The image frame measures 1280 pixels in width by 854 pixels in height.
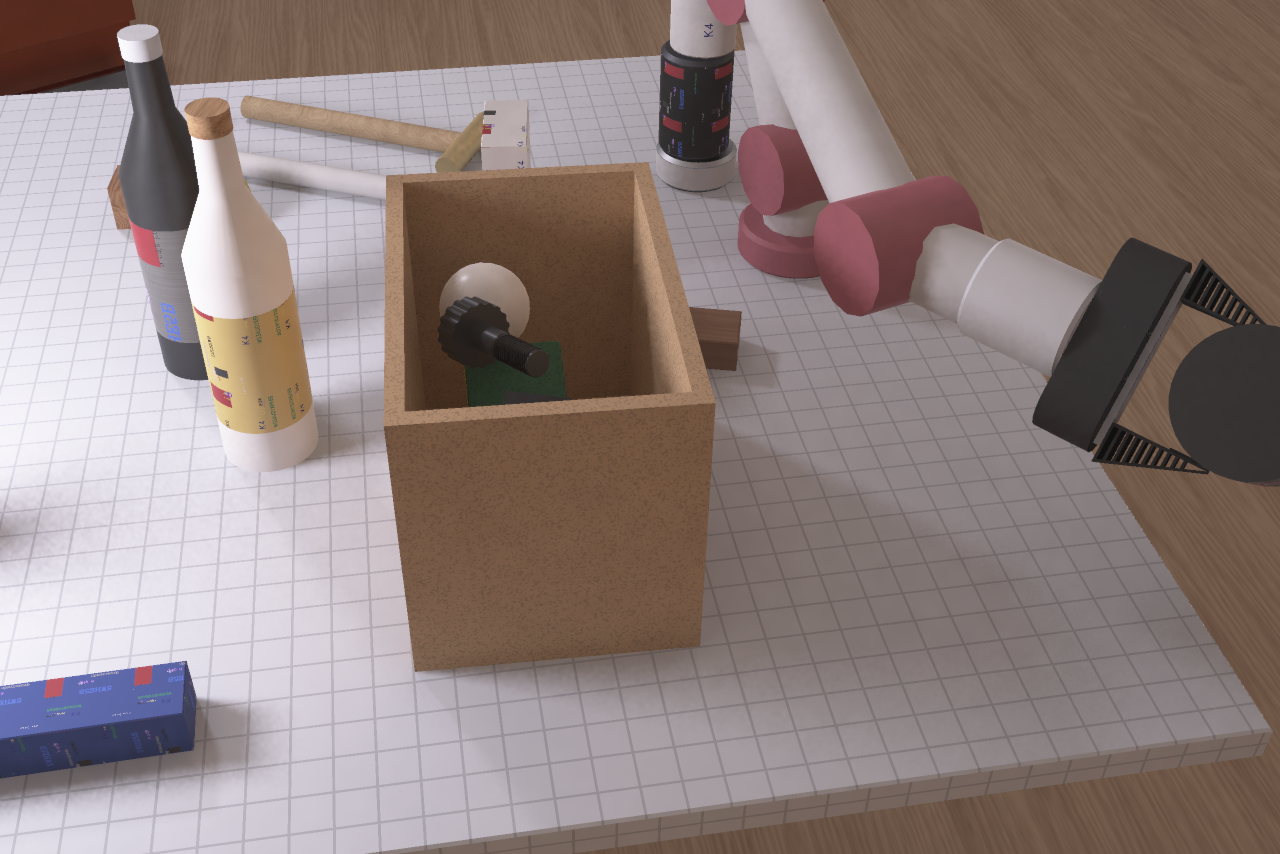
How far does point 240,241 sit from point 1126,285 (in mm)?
615

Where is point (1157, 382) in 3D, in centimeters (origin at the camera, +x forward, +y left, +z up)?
(230.4, -83.7, 7.2)

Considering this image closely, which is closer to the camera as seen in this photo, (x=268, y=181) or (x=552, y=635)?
(x=552, y=635)

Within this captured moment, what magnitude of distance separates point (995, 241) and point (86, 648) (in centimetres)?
69.9

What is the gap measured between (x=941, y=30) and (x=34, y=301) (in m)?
2.524

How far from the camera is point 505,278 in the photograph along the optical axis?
103.7cm

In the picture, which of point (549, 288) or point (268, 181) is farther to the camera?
point (268, 181)

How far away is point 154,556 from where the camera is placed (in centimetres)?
106.7

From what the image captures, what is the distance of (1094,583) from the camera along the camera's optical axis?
3.483ft

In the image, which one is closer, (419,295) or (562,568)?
(562,568)

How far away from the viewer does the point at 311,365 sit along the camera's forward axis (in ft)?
4.111

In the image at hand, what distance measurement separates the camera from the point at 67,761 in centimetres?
91.2

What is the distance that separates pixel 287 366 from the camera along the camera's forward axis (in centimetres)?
109.5

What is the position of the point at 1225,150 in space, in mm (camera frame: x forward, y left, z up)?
(2913, -1198, 566)

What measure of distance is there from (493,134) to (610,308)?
193 mm

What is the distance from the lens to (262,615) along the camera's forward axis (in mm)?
1023

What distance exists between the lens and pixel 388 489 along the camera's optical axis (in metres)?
1.129
